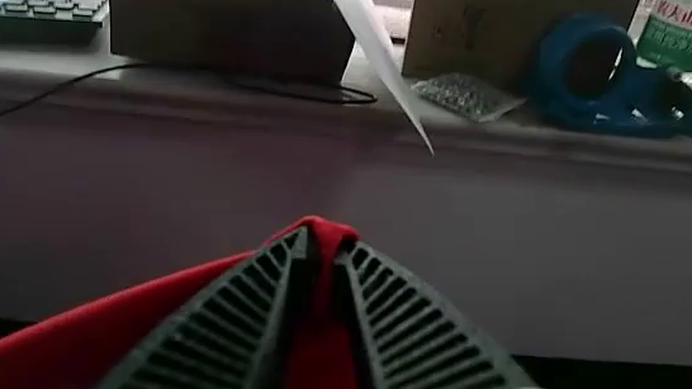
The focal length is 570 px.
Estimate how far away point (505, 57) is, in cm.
49.2
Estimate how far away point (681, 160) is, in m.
0.47
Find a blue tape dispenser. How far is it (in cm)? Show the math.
Location: (587, 84)
Endpoints: (542, 41), (668, 136)
Span in pixels = √((668 - 542)² + (136 - 41)²) = 158 px
Real span ≈ 12.9 cm
Depth = focal length · real span / span in pixels = 570 · 12.9 / 158 = 46.5 cm
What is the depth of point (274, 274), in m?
0.12
